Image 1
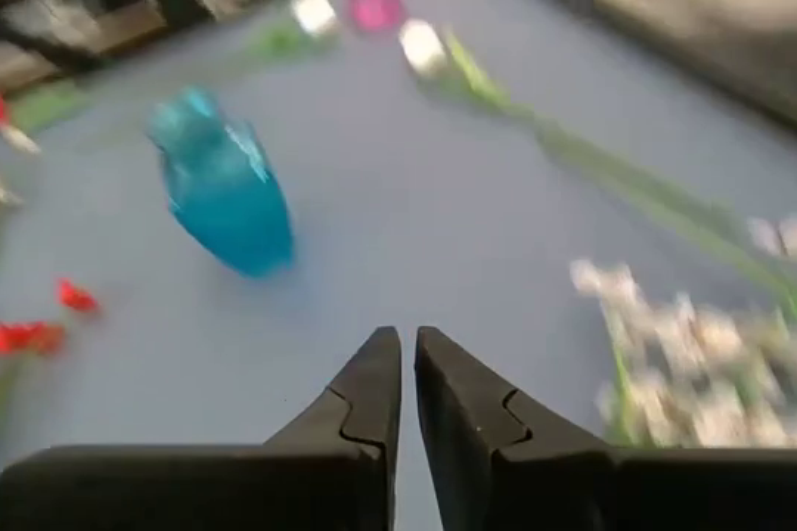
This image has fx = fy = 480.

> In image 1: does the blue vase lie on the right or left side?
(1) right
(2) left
2
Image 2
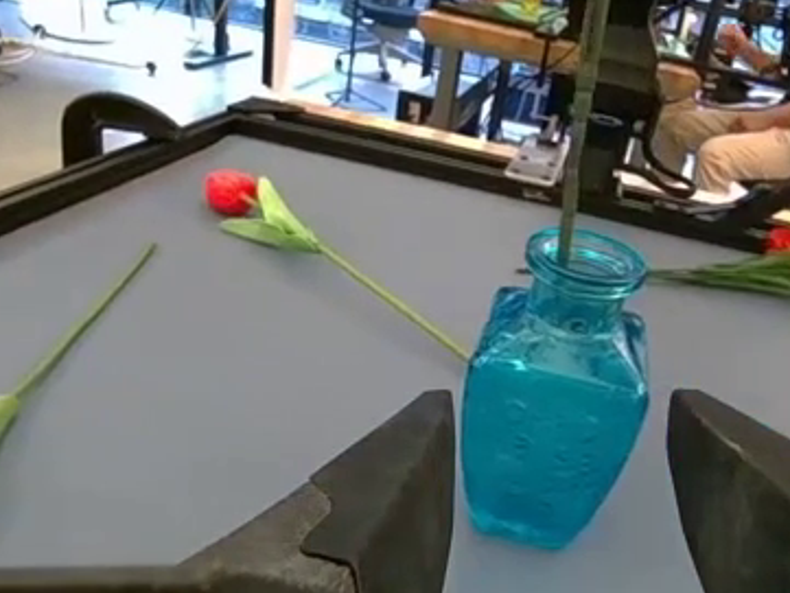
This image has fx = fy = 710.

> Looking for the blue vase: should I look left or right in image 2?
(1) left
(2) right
2
